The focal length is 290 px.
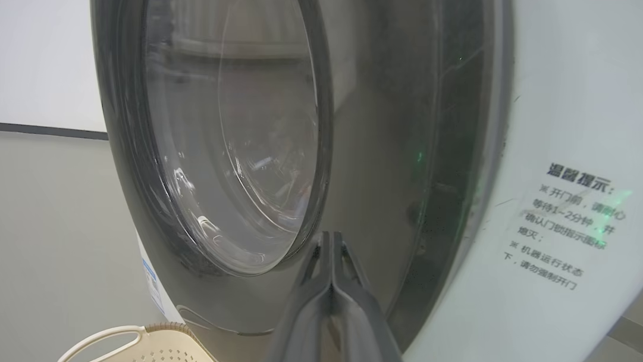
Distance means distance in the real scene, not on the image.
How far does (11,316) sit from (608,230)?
2.642ft

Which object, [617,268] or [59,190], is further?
[59,190]

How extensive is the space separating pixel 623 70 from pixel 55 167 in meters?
1.369

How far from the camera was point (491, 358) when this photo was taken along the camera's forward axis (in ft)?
0.381

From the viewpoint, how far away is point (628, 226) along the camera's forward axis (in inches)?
3.23

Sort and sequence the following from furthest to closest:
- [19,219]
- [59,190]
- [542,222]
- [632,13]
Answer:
[59,190] → [19,219] → [542,222] → [632,13]

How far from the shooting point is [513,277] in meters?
0.105

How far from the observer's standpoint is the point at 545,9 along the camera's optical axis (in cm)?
8.6

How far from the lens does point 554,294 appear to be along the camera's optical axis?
0.097 metres

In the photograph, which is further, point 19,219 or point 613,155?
point 19,219

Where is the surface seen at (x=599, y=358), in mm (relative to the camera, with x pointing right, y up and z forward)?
(629, -399, 609)

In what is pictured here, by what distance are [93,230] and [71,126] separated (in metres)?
0.670

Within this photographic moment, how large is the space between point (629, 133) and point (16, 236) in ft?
3.431

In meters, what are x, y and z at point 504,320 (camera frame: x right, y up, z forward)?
(0.071, -0.054, 0.110)

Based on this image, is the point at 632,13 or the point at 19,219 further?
the point at 19,219

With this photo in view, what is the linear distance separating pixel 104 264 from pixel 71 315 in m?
0.149

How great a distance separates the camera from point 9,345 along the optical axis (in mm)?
448

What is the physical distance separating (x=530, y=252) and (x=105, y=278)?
0.771m

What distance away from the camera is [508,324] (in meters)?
0.109

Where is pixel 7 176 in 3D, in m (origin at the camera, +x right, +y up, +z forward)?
(-1.002, 0.016, 0.889)

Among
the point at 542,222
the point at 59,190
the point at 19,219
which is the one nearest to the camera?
the point at 542,222

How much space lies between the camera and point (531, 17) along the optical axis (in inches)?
3.47

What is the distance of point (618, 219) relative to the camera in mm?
83
